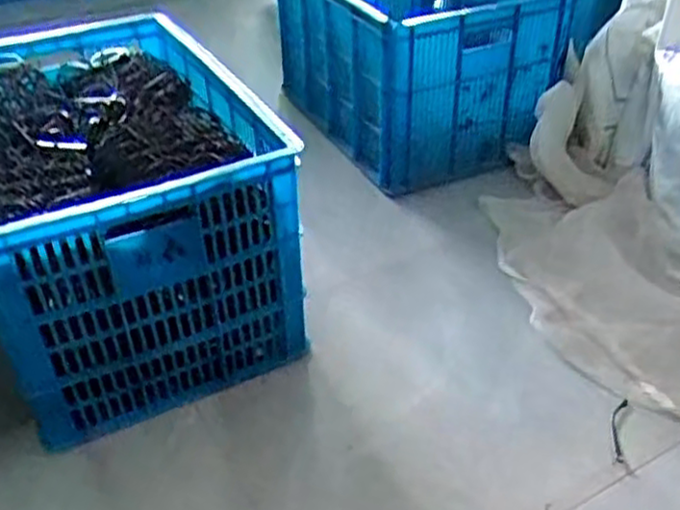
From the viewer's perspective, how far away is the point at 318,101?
2546 millimetres

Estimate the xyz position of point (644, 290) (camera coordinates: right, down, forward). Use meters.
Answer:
(0.541, 0.062, 1.311)

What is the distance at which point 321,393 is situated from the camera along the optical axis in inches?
49.27

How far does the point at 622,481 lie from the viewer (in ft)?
3.472

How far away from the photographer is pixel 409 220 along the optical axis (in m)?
2.079

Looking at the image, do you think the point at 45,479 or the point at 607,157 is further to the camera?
the point at 607,157

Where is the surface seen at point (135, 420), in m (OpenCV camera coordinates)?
(-0.320, 0.258, 1.167)

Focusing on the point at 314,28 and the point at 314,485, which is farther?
the point at 314,28

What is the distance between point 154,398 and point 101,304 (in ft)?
0.711

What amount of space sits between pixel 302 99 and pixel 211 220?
1696 millimetres

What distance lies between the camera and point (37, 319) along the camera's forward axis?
3.236 feet

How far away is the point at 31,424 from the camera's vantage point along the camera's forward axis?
114.3 centimetres

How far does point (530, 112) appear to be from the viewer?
2.653 m

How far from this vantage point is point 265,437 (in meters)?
1.153

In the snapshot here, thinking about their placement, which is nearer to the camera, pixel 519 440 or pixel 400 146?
pixel 519 440

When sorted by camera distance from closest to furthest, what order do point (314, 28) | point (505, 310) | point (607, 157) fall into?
point (505, 310) < point (607, 157) < point (314, 28)

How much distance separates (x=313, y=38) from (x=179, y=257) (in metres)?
1.518

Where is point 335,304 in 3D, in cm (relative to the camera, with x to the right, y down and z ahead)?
(-0.9, 9.8, 146.7)

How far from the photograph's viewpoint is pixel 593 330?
127.1cm

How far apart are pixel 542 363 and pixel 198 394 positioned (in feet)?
1.902

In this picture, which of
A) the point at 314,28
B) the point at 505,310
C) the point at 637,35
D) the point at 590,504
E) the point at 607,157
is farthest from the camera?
the point at 314,28

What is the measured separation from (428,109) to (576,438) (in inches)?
57.19

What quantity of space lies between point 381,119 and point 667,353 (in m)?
1.323
